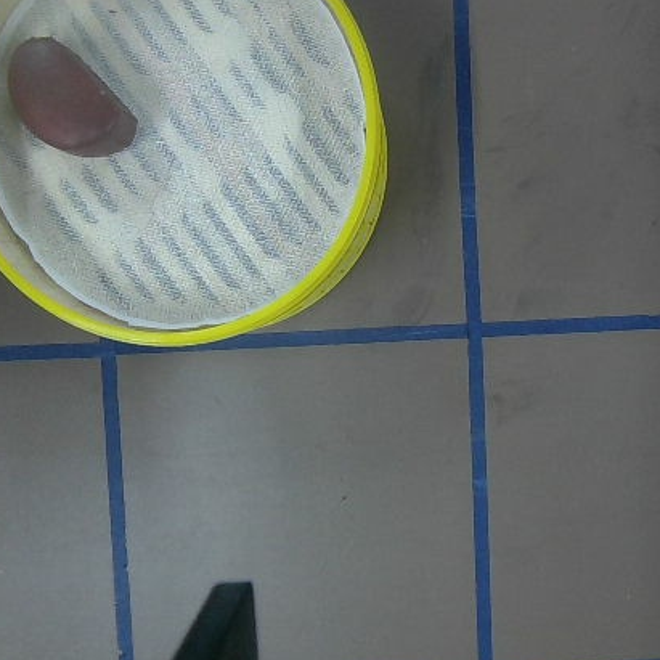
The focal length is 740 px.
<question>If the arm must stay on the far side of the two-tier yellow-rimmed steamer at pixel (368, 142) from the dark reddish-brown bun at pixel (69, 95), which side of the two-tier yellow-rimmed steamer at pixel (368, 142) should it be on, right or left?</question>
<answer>right</answer>
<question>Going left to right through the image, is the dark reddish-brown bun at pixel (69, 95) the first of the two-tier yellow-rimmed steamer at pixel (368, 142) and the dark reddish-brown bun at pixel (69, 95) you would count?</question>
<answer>yes</answer>
